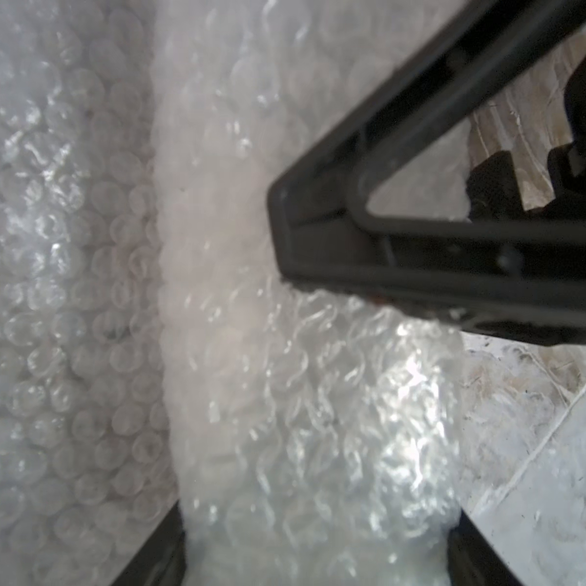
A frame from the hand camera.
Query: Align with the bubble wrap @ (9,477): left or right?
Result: left
